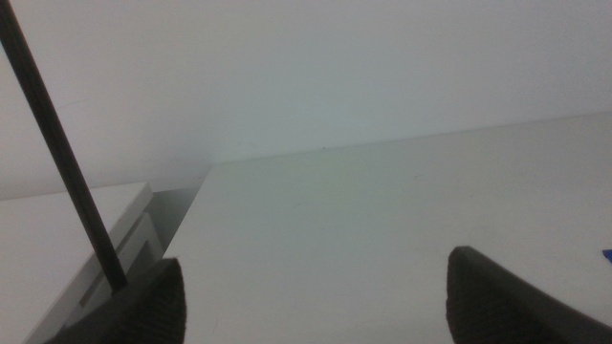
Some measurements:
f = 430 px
Point column 44, row 298 — depth? [millimeters] Answer in a sentence. I'd estimate 420 millimeters.
Estimate, in the real 3D scene, the distance from point column 411, row 330 to point column 148, row 114. [millimeters] Answer in a sentence. The distance is about 492 millimeters.
Which of these is closer to the viewer: point column 90, row 143 or point column 531, row 22? Answer in a sentence. It's point column 531, row 22.
the depth at point column 148, row 114? [millimeters] Answer in a sentence. The depth is 638 millimeters.
